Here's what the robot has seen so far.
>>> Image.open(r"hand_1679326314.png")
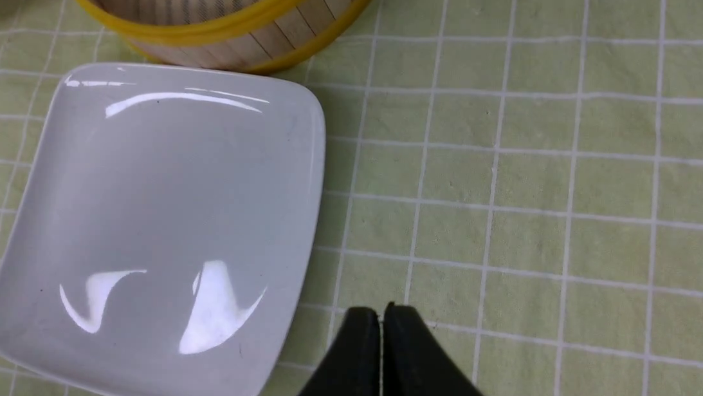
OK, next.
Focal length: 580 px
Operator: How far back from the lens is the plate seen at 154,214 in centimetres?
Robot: Roughly 43.9 cm
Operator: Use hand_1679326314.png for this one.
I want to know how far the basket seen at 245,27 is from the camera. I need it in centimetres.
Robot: Roughly 38.4 cm
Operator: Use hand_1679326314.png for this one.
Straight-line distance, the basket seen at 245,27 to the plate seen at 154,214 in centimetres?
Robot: Roughly 15.6 cm
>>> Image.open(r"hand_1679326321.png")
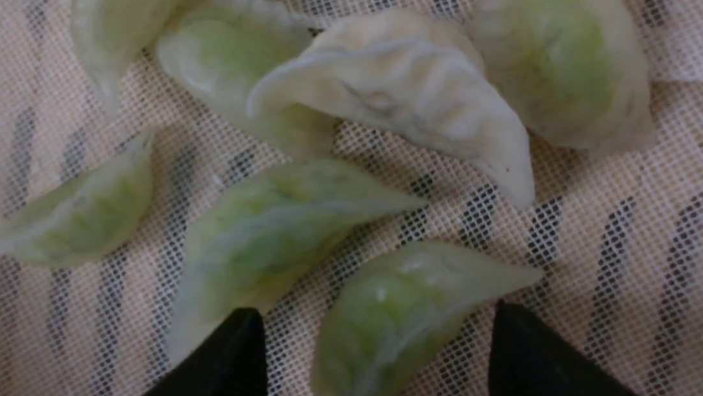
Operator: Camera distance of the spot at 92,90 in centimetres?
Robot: Roughly 13.0 cm
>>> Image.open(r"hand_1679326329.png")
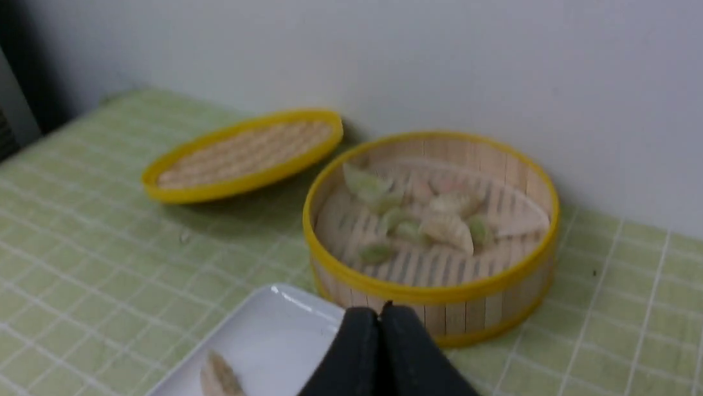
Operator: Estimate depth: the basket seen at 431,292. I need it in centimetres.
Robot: Roughly 49.6 cm
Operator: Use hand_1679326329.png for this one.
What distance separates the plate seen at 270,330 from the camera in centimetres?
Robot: Roughly 57.1 cm
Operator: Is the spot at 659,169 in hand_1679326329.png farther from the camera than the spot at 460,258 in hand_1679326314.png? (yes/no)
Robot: Yes
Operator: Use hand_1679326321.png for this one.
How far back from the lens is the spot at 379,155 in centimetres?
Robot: Roughly 12.1 cm
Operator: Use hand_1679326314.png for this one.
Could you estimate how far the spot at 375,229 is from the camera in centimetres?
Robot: Roughly 39.2 cm
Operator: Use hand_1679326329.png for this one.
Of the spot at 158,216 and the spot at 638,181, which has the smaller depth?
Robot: The spot at 638,181
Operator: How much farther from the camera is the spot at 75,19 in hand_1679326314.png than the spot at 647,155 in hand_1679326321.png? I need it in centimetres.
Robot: 40.5 cm
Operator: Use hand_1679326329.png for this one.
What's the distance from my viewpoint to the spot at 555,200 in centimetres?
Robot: Roughly 57.1 cm
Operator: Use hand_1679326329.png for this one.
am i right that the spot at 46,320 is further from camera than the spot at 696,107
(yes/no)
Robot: Yes
